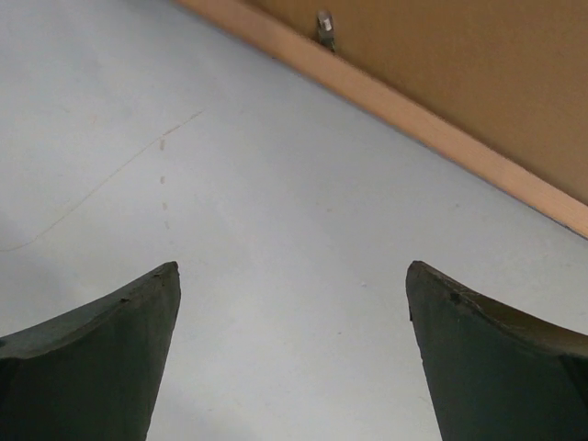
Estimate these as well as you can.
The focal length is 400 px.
Are the camera and point (x=73, y=288) separated by more than 20 inches?
a: Yes
b: No
b
Is point (x=384, y=119) in excess of 20 inches from the lens?
a: No
b: Yes
a
What depth does the camera see point (x=73, y=259) at?
a: 14.1 inches
b: 9.3 inches
b
Can you tell if point (x=155, y=136) is more than 18 inches away from the camera?
a: Yes
b: No
b
Estimate depth: point (x=241, y=168).
a: 8.8 inches
b: 13.6 inches
a
